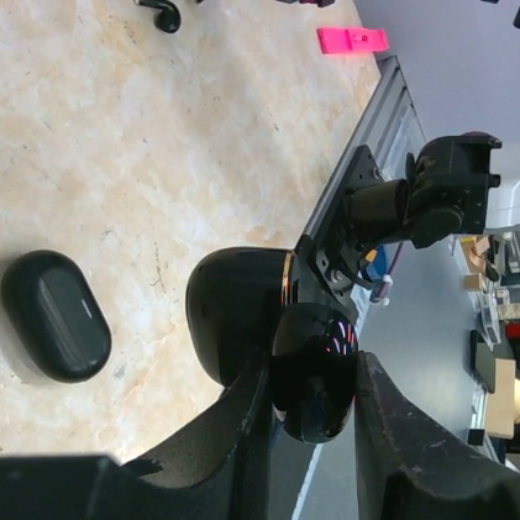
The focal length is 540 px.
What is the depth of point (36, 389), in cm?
25.7
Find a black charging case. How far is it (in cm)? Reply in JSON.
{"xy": [51, 305], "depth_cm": 24.4}
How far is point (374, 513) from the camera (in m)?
0.096
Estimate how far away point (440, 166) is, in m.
0.466
